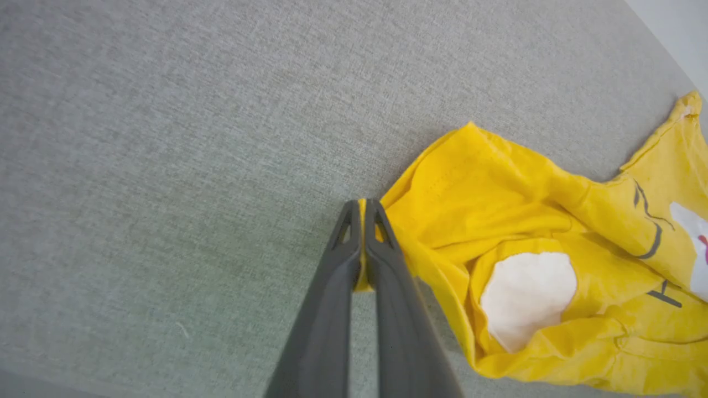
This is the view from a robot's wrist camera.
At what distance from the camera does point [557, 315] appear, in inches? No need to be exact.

6 in

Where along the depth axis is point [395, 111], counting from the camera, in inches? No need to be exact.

5 in

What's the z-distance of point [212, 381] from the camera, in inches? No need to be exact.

4 in

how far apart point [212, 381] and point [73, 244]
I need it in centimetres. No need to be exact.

7 cm

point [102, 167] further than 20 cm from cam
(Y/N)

N

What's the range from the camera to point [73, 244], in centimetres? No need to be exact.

9 cm

